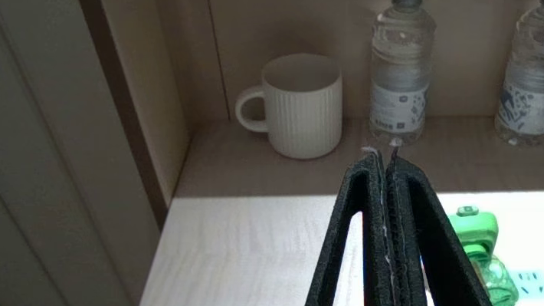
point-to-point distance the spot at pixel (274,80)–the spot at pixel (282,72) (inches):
0.5
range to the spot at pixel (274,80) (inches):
22.1
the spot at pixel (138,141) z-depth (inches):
18.1
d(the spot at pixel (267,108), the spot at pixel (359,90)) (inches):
5.1
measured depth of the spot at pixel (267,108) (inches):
21.5
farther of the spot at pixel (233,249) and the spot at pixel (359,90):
spot at pixel (359,90)
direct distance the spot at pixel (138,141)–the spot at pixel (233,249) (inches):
5.4
